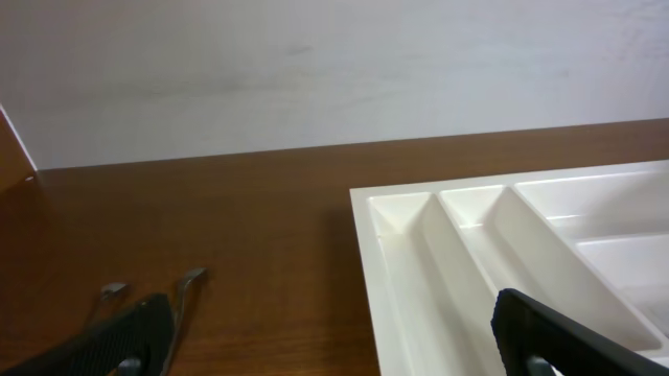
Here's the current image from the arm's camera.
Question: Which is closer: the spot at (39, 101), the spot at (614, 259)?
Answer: spot at (614, 259)

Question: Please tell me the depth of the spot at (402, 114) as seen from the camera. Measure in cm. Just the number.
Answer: 60.0

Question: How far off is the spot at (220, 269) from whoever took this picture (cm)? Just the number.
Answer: 35.7

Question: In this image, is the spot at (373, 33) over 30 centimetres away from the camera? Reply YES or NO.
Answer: YES.

